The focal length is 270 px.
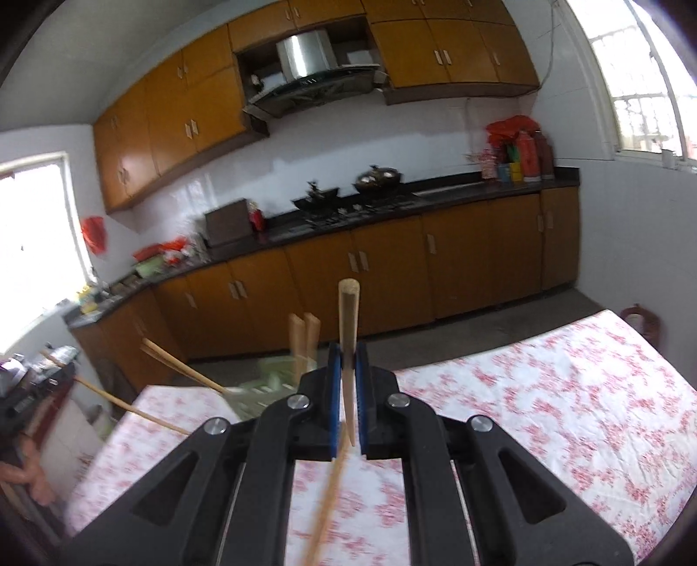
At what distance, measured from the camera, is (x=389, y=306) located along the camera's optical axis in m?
1.515

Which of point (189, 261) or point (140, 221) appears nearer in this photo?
point (189, 261)

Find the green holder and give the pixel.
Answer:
(265, 388)

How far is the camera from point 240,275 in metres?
1.484

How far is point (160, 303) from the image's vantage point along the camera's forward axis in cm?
160.2

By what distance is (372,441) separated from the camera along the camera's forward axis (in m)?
0.066

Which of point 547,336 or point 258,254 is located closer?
point 547,336

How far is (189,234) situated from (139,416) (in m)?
1.808

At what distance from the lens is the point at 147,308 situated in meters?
1.479

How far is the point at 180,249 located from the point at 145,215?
2.073 ft

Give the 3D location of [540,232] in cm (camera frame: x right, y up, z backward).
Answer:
(114.7, 30.8, -127.0)

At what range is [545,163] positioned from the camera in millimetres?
1286

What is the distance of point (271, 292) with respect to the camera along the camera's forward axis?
4.972ft

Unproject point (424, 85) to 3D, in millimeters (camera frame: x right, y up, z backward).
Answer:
(448, 1164, -1200)

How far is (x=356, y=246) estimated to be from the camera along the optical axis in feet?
4.548

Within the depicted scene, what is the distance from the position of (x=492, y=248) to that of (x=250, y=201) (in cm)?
169.1

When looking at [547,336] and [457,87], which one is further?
[457,87]

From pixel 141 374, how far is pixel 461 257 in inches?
82.68
